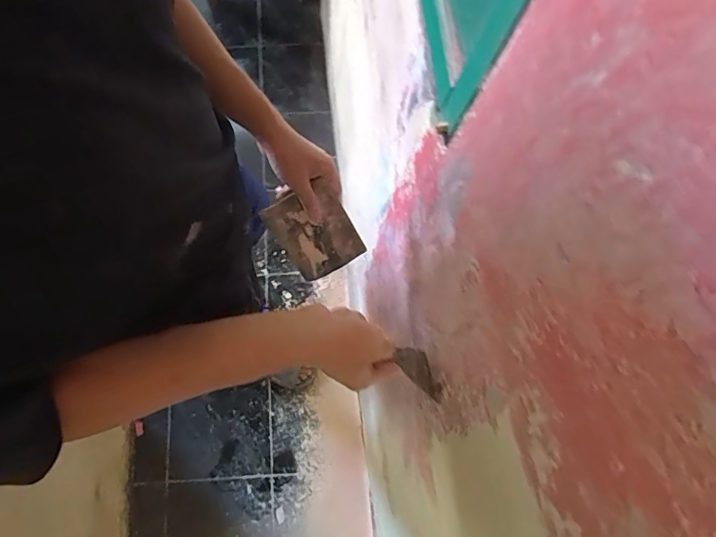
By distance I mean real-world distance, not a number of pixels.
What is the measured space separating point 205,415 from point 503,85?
1.262 metres

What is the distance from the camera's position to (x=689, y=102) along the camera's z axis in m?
0.218

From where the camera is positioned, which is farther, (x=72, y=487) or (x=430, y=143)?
(x=72, y=487)

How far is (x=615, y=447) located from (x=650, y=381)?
0.177ft

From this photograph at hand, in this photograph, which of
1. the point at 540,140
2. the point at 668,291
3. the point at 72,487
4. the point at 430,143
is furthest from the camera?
the point at 72,487

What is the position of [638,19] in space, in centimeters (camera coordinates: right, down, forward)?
(13.8, -12.4, 24.1)

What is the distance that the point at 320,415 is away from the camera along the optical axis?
1374 mm

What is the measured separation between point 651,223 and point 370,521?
4.219 ft

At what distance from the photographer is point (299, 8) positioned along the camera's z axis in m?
1.802

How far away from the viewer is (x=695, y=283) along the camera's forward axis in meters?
0.222

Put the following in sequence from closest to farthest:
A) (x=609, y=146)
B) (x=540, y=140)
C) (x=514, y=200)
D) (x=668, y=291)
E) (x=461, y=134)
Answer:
(x=668, y=291) < (x=609, y=146) < (x=540, y=140) < (x=514, y=200) < (x=461, y=134)

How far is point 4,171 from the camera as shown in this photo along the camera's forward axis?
1.077ft

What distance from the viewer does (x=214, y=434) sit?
1.323 m

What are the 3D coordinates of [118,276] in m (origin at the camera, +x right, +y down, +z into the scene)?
(-0.211, 0.007, 0.378)

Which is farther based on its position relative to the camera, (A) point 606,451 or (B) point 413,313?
(B) point 413,313

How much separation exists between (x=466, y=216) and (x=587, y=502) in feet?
0.863

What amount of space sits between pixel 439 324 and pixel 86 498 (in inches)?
40.05

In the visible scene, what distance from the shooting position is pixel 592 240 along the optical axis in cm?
28.8

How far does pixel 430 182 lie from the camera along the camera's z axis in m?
0.575

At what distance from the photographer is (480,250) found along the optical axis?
17.60 inches

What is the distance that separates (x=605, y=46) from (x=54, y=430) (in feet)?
1.401

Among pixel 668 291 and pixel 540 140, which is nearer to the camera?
pixel 668 291

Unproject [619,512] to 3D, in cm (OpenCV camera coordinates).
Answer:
(15.0, 14.2, 28.0)
